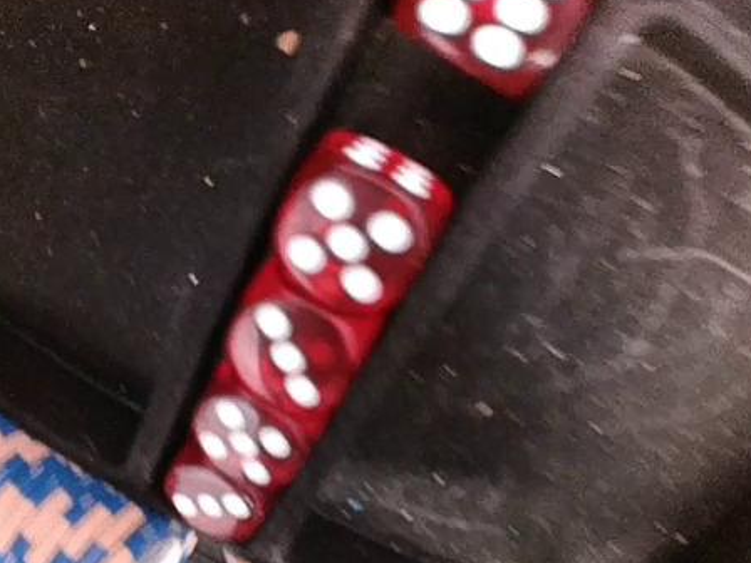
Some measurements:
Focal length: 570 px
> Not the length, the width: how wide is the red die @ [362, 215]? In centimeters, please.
1.6 centimeters
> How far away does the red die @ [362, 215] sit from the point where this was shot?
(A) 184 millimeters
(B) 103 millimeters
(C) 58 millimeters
(C) 58 millimeters
